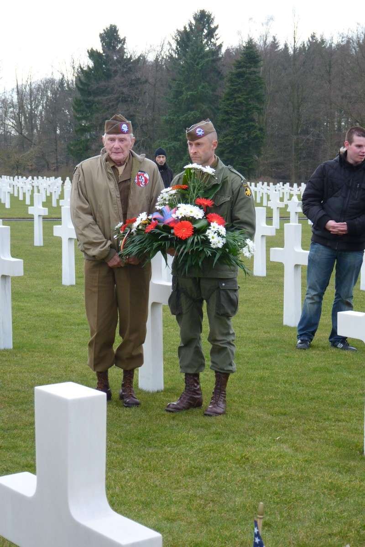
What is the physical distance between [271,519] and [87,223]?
2.35 metres

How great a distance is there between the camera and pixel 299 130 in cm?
5178

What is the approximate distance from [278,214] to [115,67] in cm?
3812

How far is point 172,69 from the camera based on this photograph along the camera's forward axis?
5597cm

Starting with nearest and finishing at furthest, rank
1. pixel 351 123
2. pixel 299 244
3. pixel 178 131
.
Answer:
pixel 299 244 < pixel 351 123 < pixel 178 131

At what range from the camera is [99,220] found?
4965 millimetres

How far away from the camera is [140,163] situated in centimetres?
498

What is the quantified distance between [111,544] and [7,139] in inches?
2424

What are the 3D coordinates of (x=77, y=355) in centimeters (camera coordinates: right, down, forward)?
(-96, 75, 679)

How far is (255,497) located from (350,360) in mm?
3312

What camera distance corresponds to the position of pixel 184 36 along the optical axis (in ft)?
180

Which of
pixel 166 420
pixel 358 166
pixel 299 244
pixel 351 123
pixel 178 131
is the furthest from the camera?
pixel 178 131

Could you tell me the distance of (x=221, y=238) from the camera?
449 cm

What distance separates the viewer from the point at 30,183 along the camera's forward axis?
38.8 meters

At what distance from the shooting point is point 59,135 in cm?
6228

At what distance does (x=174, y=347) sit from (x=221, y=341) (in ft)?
7.63

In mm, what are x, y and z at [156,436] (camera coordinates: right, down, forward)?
(-159, 985, 4488)

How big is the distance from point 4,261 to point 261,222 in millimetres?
6663

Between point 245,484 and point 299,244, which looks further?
point 299,244

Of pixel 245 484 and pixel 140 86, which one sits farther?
pixel 140 86

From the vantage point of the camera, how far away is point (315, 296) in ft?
22.9

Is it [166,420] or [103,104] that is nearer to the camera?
[166,420]

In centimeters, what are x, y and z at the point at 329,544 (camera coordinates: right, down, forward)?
(61, 113, 309)
